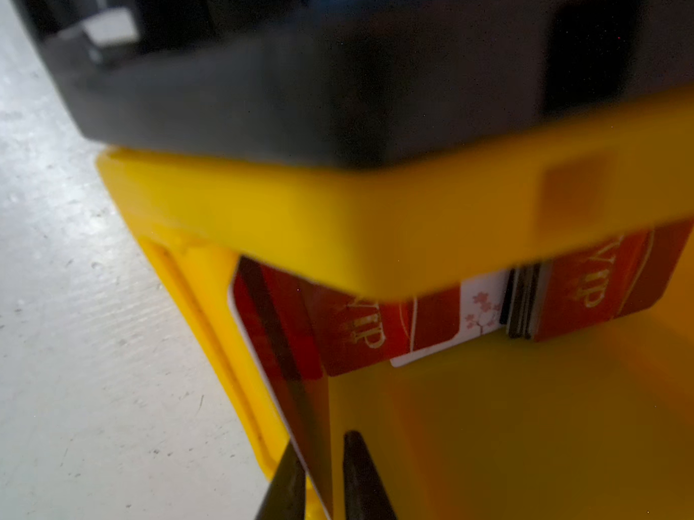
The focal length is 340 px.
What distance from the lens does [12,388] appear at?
12.1 cm

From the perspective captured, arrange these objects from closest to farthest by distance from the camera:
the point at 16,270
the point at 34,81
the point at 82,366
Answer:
1. the point at 34,81
2. the point at 16,270
3. the point at 82,366

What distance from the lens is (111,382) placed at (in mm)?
129

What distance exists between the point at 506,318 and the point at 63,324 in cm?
16.4

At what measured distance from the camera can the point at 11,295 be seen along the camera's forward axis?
0.103 meters

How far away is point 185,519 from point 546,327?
0.209 m

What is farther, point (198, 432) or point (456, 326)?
point (198, 432)

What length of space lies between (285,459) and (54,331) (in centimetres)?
9.6

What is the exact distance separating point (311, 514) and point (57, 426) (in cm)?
12.0

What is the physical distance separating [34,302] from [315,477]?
0.105 metres

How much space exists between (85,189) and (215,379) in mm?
84

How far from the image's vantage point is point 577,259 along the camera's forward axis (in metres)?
0.117

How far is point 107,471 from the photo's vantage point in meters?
0.155

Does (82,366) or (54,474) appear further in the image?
(54,474)

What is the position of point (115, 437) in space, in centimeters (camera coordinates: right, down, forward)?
(-10.3, 7.4, 14.5)

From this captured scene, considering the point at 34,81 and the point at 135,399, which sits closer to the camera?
the point at 34,81

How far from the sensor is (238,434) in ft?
0.529

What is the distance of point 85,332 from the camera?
11.6 cm

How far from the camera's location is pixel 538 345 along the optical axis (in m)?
0.137

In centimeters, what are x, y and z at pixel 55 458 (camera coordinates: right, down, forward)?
(-12.9, 8.3, 14.4)

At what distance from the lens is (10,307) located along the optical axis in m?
0.105

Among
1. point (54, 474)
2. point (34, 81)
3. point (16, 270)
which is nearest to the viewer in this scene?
point (34, 81)

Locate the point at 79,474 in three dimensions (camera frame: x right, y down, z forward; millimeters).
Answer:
(-125, 94, 152)
